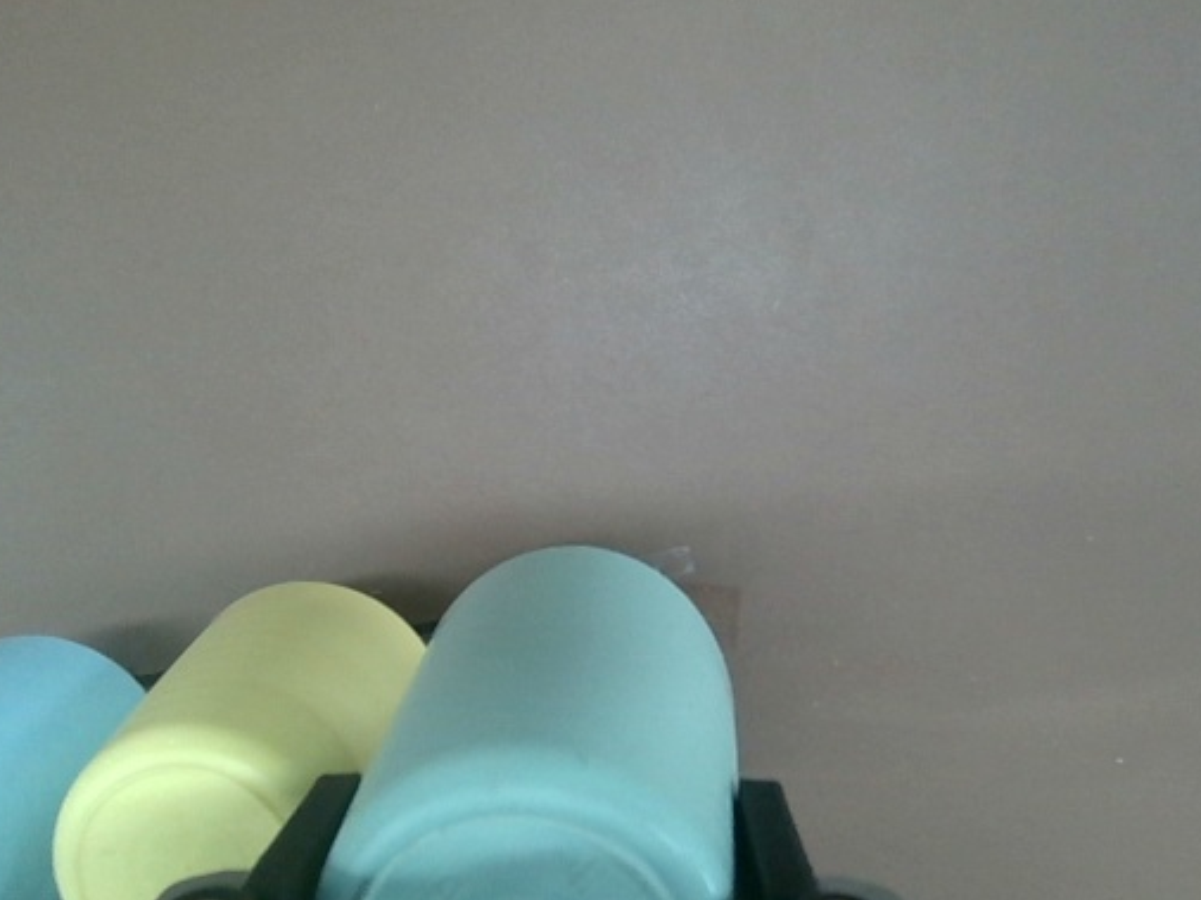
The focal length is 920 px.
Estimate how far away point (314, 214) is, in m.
0.328
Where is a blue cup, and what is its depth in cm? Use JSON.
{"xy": [523, 898], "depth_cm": 11.7}
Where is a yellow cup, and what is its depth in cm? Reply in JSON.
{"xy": [286, 696], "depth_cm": 19.8}
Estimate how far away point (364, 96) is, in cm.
32.5
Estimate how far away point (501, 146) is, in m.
0.327
